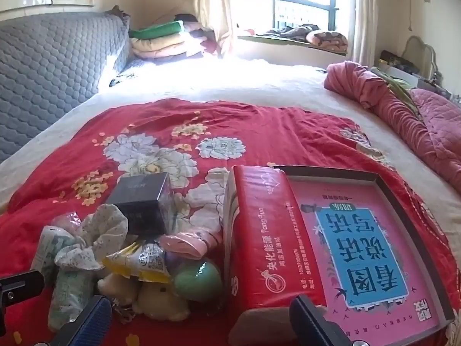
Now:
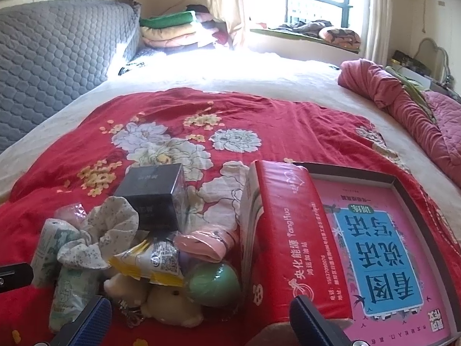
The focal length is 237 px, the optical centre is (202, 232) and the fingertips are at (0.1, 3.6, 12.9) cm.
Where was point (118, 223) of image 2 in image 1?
[109, 228]
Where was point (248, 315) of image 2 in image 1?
[230, 307]
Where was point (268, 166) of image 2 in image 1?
[246, 170]
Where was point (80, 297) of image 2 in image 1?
[76, 296]
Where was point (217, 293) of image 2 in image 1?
[200, 287]
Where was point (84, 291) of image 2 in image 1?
[80, 291]
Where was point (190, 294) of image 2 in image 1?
[175, 289]
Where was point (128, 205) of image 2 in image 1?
[119, 212]
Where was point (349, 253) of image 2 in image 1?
[330, 249]
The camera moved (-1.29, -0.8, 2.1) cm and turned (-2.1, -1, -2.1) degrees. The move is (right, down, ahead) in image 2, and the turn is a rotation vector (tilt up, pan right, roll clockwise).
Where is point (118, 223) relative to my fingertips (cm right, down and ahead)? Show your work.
Same point in image 1: (109, 228)
Lens distortion: small
Without the rotation = (109, 228) rotated by (2.1, 1, 2.1) degrees = (114, 216)
Parallax in y = 216 − 223 = -7 px, too small to triangulate
Depth ≈ 24.1 cm
Right of the camera ≈ -8.9 cm
Down from the camera ≈ -0.9 cm
Offset = (right, down, depth) − fingertips = (-8.9, -0.9, 24.1) − (0.1, 3.6, 12.9) = (-9.0, -4.5, 11.2) cm
Between the fingers? no
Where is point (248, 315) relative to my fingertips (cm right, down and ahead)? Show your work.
Same point in image 1: (230, 307)
Lens distortion: too large to triangulate
Depth ≈ 18.5 cm
Right of the camera ≈ 3.8 cm
Down from the camera ≈ 6.9 cm
Offset = (right, down, depth) − fingertips = (3.8, 6.9, 18.5) − (0.1, 3.6, 12.9) = (3.7, 3.3, 5.6) cm
Between the fingers? no
